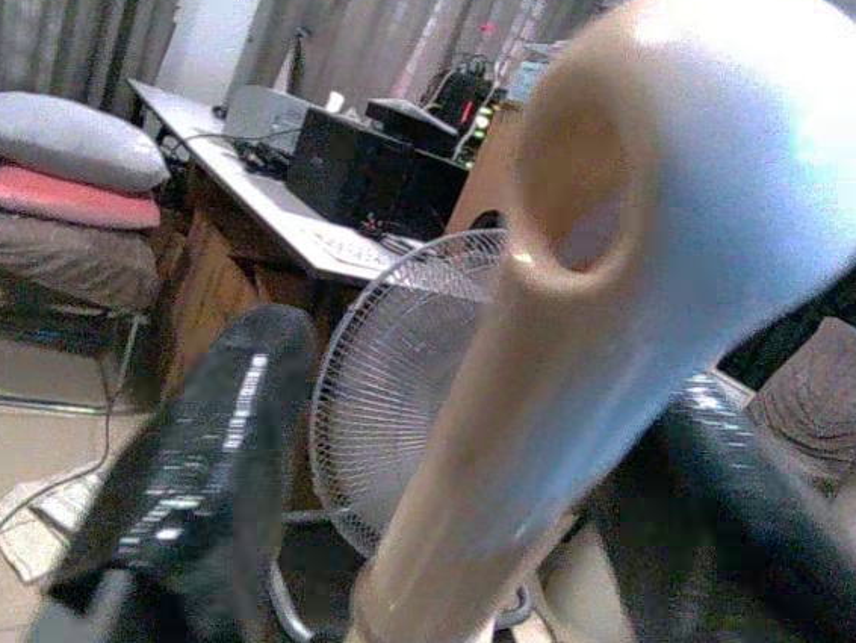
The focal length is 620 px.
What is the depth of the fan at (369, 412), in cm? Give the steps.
Physical size: about 37.1 cm
Endpoints: (327, 511), (447, 236)
Apparent size = sqrt((447 - 327)^2 + (511 - 236)^2) = 300 px
Depth = focal length * physical size / apparent size = 620 * 37.1 / 300 = 76.7 cm
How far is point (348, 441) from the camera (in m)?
0.731
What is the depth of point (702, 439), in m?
0.065
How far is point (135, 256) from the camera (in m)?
1.354
